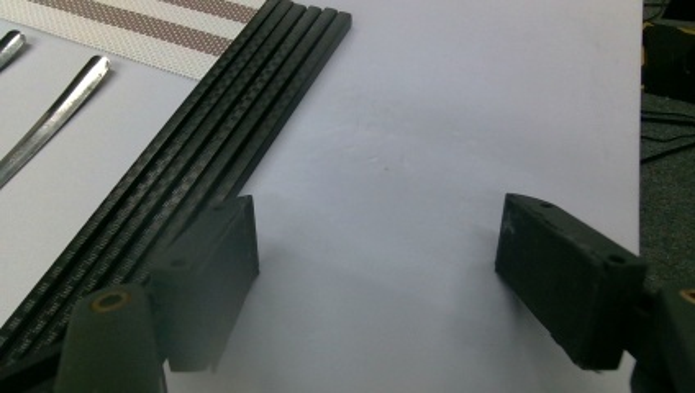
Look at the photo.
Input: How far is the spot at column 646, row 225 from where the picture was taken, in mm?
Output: approx. 744 millimeters
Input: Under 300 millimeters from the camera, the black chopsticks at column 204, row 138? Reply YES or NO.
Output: YES
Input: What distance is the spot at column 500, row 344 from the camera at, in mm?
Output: approx. 94 millimeters
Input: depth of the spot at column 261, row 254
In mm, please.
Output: approx. 107 millimeters
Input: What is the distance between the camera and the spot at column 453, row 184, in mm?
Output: approx. 118 millimeters
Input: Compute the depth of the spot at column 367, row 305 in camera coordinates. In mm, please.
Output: approx. 99 millimeters
